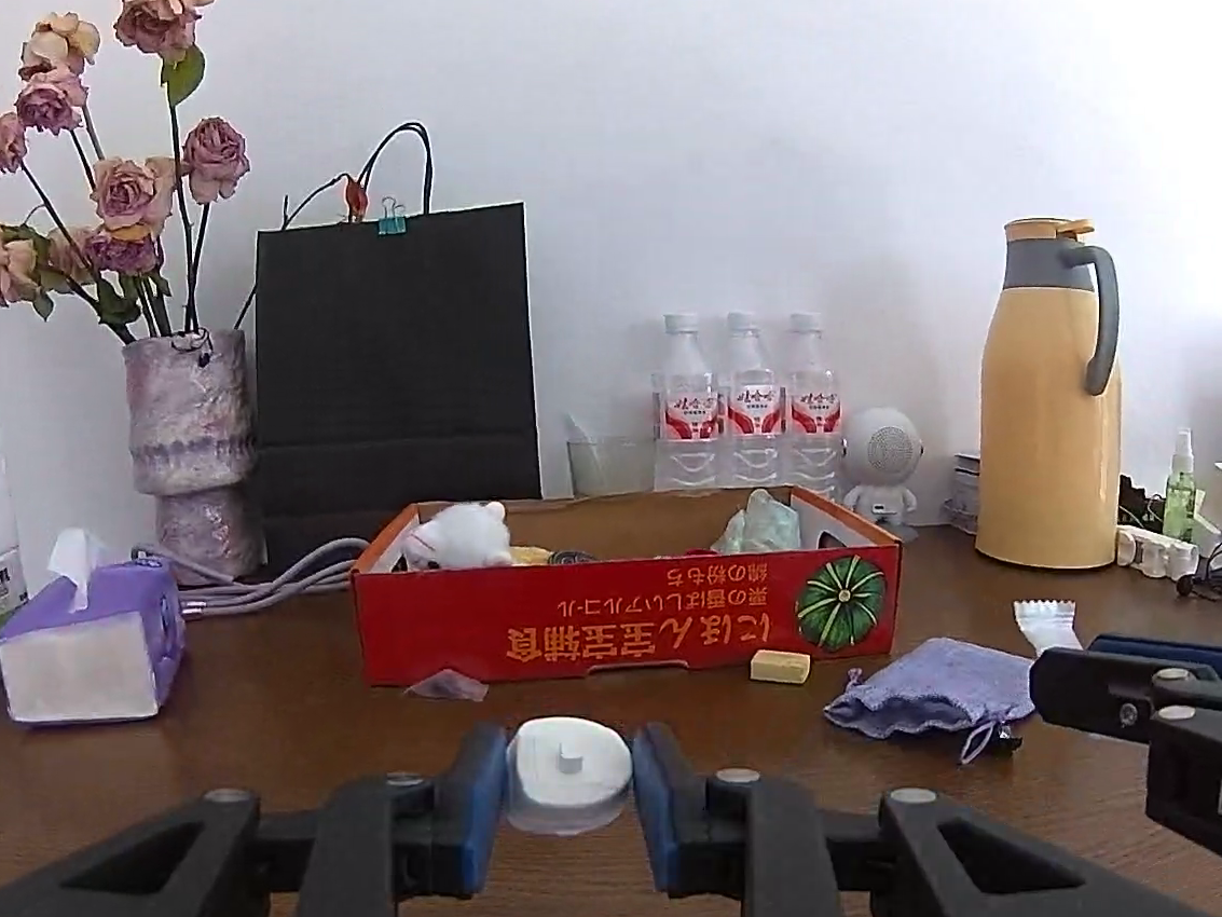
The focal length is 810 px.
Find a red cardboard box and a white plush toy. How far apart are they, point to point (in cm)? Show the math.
Red cardboard box: pixel (649, 603), depth ≈ 45.3 cm
White plush toy: pixel (469, 535), depth ≈ 44.5 cm
Difference in the image plane ≈ 10.8 cm
Depth difference = 45.3 - 44.5 = 0.8 cm
Straight-line distance = √(difference in the image plane² + depth difference²) = √(10.8² + 0.8²) = 10.8 cm
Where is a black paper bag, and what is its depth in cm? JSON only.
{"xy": [392, 345], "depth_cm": 67.0}
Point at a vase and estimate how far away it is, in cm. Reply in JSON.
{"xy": [194, 442], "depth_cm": 67.1}
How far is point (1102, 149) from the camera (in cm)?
74.0
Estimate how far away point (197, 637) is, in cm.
55.9
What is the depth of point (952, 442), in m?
0.812
